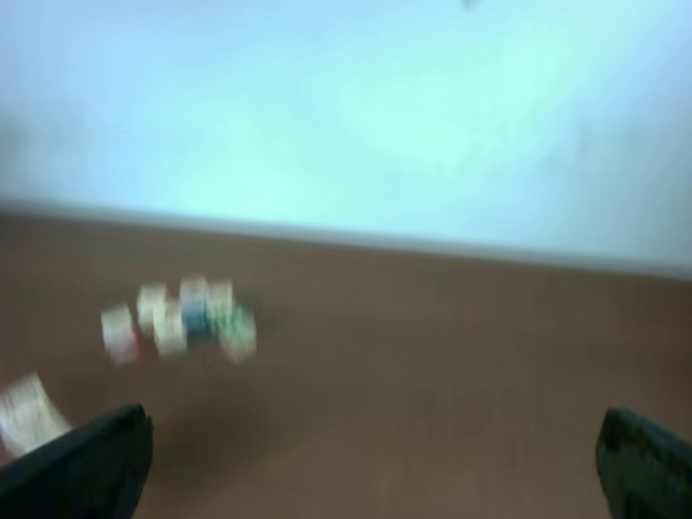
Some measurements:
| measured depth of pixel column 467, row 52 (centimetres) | 52.0 |
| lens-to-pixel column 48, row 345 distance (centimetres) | 55.4 |
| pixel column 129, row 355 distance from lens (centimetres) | 53.7 |
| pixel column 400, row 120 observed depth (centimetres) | 59.0 |
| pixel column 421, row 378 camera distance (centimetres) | 49.6 |
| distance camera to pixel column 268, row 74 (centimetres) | 58.8 |
